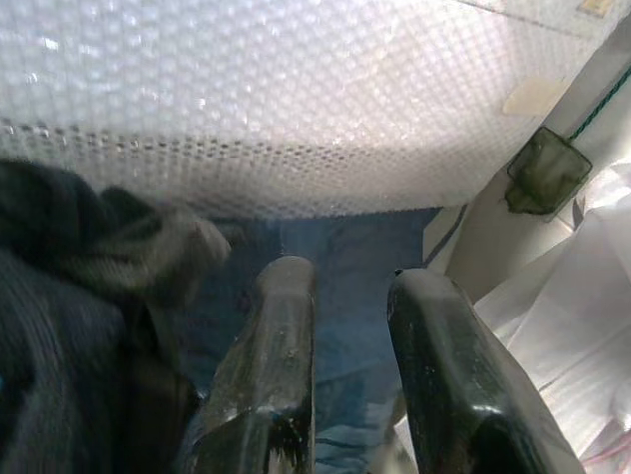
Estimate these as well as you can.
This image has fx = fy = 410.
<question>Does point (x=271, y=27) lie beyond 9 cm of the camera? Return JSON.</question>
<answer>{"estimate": true}</answer>
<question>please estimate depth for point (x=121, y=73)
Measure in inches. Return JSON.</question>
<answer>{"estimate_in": 7.6}</answer>
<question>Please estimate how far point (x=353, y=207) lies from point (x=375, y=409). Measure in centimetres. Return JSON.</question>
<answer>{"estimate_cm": 32.8}</answer>
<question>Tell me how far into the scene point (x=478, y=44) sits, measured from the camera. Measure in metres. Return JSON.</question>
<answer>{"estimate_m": 0.266}</answer>
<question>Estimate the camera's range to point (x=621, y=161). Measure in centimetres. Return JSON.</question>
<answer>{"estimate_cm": 43.0}</answer>
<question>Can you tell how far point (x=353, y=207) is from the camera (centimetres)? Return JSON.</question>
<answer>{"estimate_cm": 33.4}</answer>
